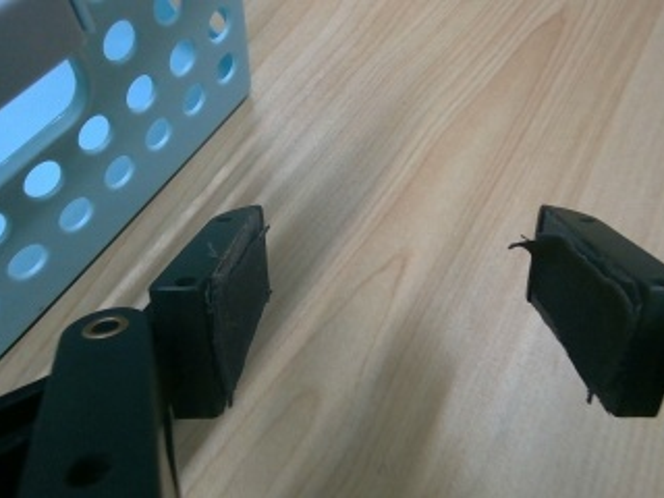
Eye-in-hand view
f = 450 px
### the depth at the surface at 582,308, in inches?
3.2 inches or so.

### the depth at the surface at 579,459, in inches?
4.6 inches or so.

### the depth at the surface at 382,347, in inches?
5.0 inches or so.

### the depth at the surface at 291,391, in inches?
4.8 inches or so.

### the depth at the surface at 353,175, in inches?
6.0 inches or so.

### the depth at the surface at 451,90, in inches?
6.7 inches or so.

